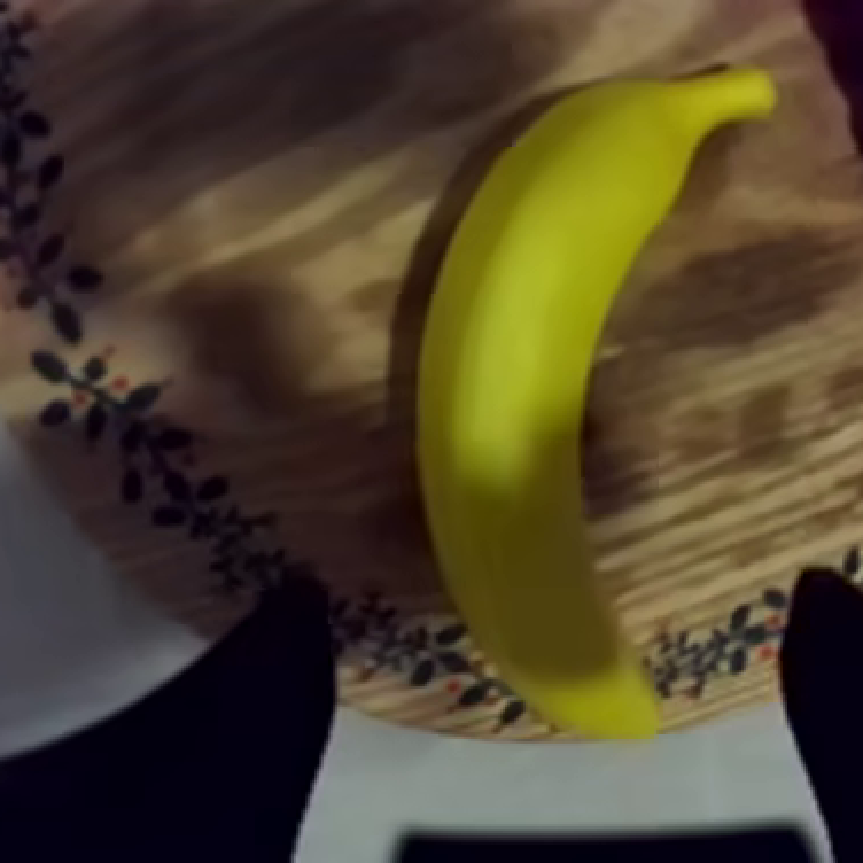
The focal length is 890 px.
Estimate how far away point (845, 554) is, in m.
0.230
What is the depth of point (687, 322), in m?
0.211
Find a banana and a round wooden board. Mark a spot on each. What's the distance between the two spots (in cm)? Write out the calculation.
Banana: at (577, 193), depth: about 16.4 cm
Round wooden board: at (207, 157), depth: about 17.1 cm
Difference across the image: about 7.9 cm
Depth difference = 17.1 - 16.4 = 0.7 cm
Straight-line distance = sqrt(difference across the image^2 + depth difference^2) = sqrt(7.9^2 + 0.7^2) = 7.9 cm
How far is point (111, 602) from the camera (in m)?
0.202
